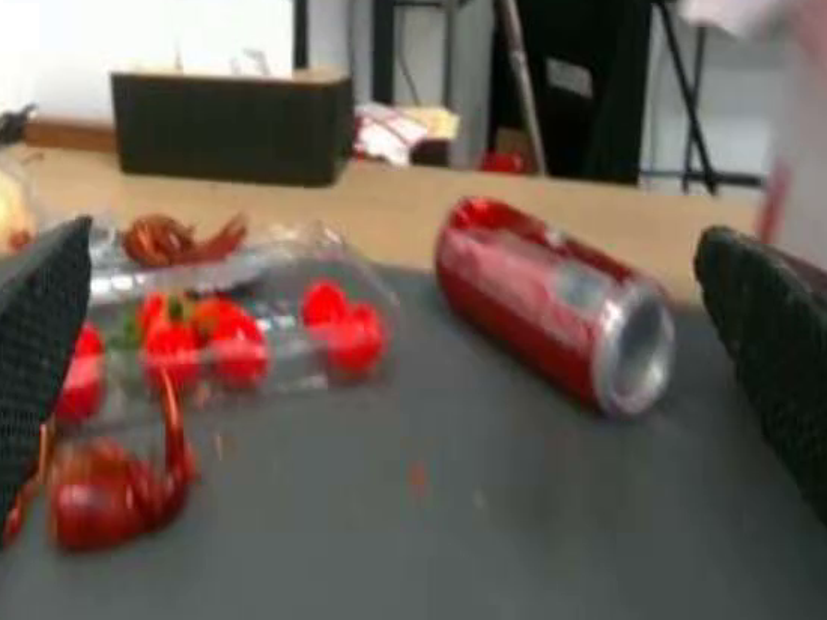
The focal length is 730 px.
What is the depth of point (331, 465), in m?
0.341
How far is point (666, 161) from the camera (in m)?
2.413
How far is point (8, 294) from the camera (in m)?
0.094
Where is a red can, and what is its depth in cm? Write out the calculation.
Pixel: (554, 298)
Edge pixels: (439, 234), (671, 374)
Apparent size = √((671 − 439)² + (374 − 234)²) = 271 px
True size ≈ 14.7 cm
Distance from the camera = focal length × true size ÷ apparent size = 730 × 14.7 ÷ 271 = 39.6 cm
